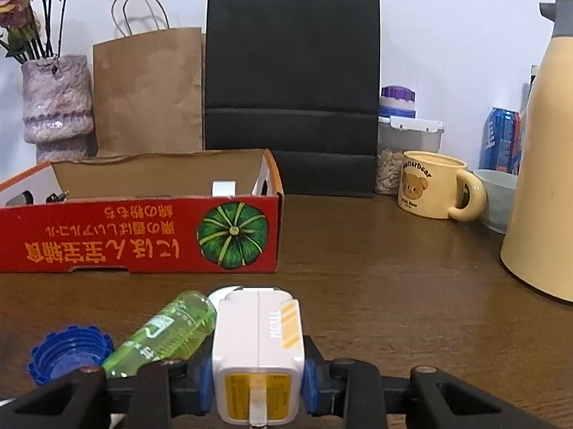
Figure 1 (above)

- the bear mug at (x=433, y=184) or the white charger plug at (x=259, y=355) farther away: The bear mug
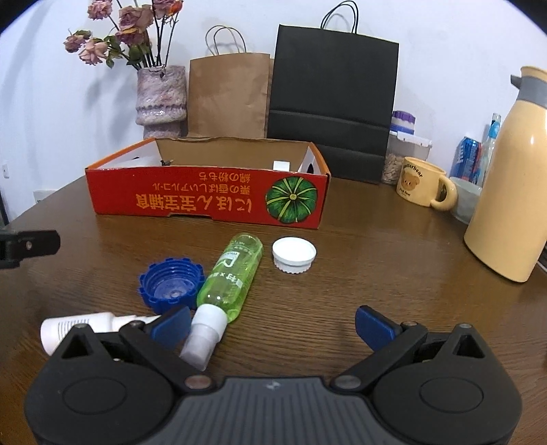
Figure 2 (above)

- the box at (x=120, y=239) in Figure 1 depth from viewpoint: 310 mm
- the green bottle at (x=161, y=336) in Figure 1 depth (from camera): 199 mm
